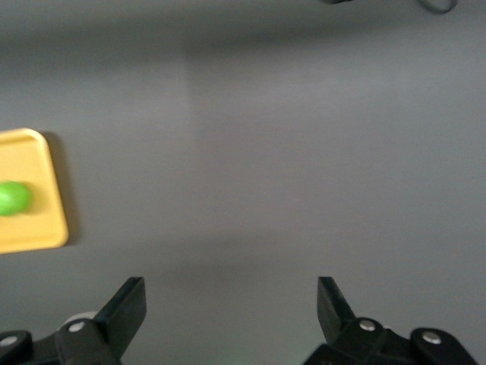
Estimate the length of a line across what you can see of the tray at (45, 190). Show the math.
Actual size ≈ 27.1 cm
Opposite edges: (34, 131), (34, 249)
Apparent size = 249 − 131 = 118 px
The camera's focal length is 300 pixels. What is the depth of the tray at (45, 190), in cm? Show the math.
Depth = focal length × actual size ÷ apparent size = 300 × 27.1 ÷ 118 = 68.9 cm
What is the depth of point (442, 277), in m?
0.62
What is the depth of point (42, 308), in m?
0.72
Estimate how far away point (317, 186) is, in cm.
61.5
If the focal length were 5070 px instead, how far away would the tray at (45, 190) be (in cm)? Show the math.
Depth = focal length × actual size ÷ apparent size = 5070 × 27.1 ÷ 118 = 1164.4 cm
